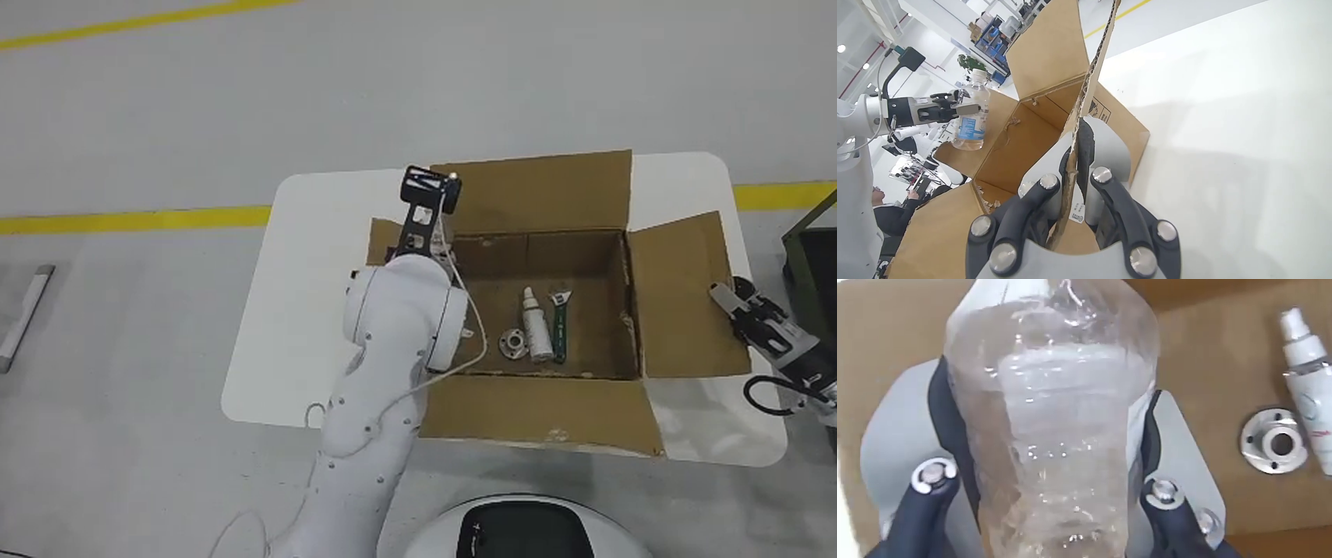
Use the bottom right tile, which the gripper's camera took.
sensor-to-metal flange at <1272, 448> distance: 31.2 cm
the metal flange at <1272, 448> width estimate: 4.8 cm
